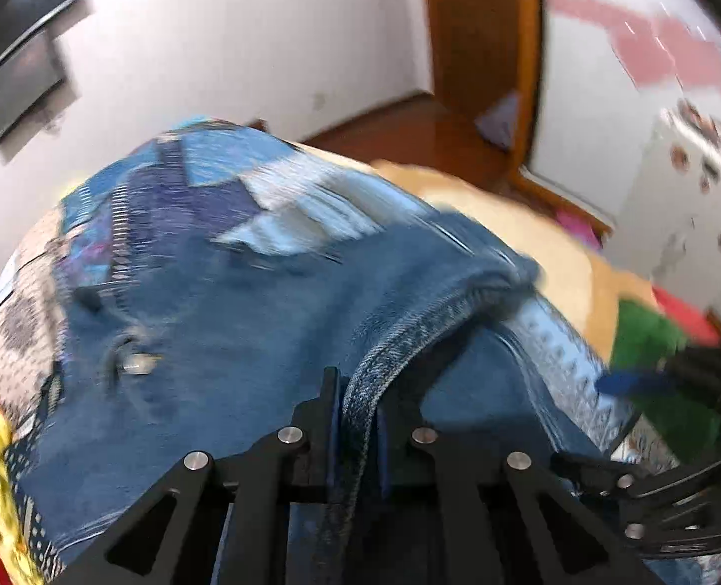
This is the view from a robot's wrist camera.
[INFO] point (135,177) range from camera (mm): 362
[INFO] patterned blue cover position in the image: (195,177)
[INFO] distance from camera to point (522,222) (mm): 251
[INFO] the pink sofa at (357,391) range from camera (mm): Pink sofa not visible
